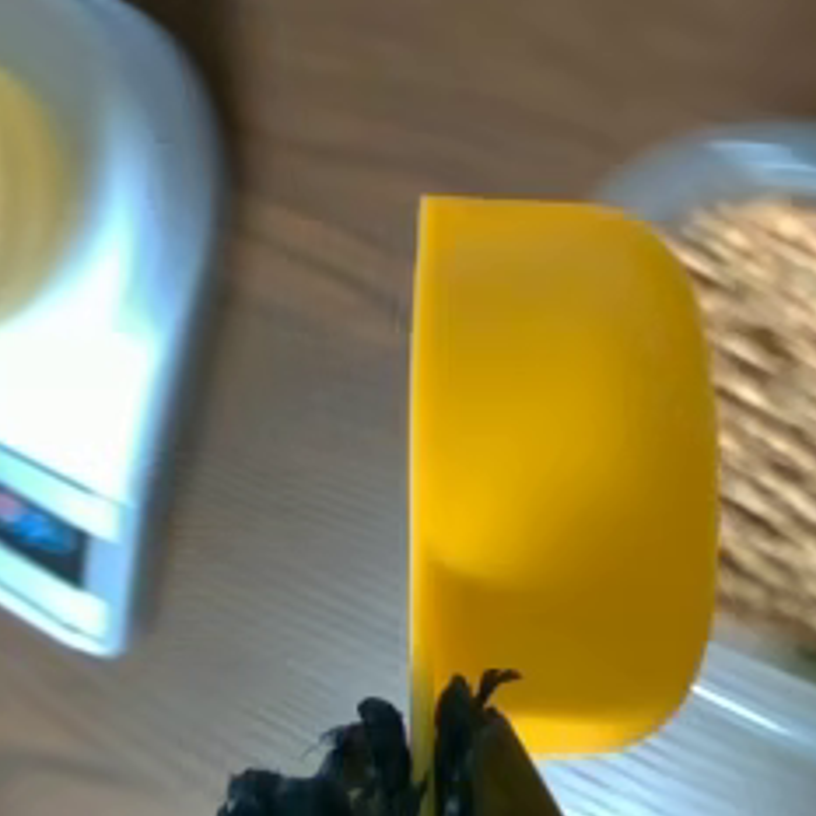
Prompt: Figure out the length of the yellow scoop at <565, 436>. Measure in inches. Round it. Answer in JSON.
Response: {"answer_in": 2}

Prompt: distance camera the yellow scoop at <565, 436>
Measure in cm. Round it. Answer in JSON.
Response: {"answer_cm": 11}

